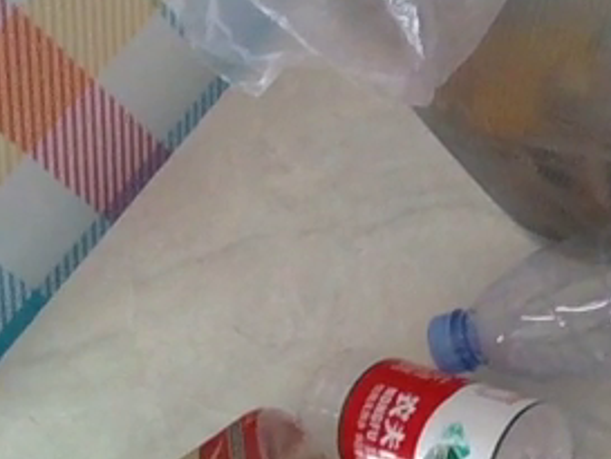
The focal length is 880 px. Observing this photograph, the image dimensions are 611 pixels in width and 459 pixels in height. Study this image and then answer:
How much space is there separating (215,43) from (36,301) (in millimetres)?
508

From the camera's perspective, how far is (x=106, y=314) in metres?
0.713

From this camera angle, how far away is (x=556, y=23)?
1.049 feet

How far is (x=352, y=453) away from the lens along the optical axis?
1.352ft

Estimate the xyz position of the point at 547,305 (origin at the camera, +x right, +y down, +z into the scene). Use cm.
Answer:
(11.2, 3.5, 39.8)

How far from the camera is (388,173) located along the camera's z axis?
2.000 feet

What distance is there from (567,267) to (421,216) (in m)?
0.172

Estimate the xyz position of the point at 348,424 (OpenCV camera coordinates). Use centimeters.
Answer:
(2.1, 9.0, 41.2)

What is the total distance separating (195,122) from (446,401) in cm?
55.5

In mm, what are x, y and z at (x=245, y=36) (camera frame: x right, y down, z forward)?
(-24, -80, 372)

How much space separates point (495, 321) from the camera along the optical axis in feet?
1.363

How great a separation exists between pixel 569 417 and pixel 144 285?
1.322ft

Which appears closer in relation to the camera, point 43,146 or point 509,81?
point 509,81

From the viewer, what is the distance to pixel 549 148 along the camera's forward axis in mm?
392

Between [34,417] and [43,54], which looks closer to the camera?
[34,417]

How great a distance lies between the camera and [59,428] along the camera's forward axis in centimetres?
65.8

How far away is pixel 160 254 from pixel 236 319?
0.133 metres

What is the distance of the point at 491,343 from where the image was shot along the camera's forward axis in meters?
0.417

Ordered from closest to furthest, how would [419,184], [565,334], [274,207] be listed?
[565,334], [419,184], [274,207]

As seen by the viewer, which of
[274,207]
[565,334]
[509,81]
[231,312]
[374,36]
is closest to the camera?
[374,36]

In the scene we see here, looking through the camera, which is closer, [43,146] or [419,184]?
[419,184]

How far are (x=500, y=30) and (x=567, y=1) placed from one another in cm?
2.8

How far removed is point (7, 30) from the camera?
76.2 centimetres
